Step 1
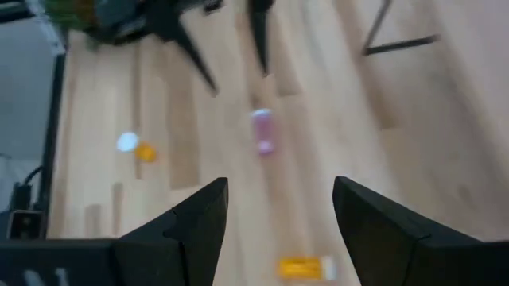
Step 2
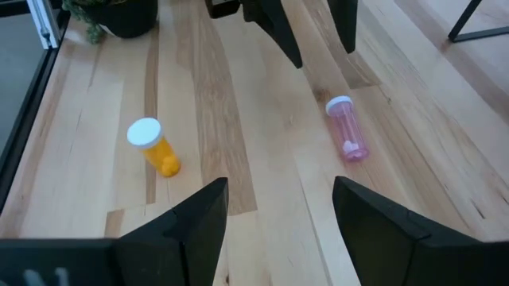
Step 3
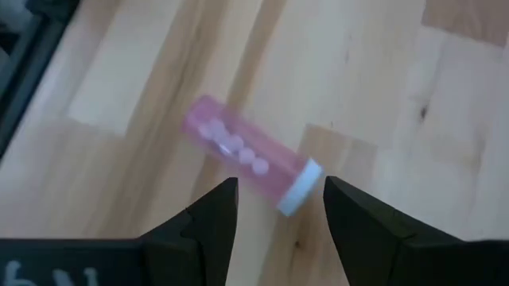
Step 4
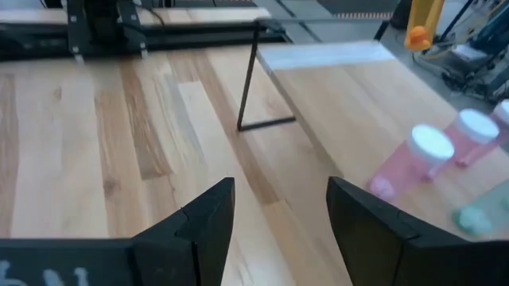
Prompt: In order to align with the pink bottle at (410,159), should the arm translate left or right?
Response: right

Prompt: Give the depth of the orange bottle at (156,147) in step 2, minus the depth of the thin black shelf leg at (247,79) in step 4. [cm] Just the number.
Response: -13.7

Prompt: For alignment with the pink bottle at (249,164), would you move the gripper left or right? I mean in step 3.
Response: left

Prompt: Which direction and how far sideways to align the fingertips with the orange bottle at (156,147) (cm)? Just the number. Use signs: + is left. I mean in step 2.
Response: 9.3

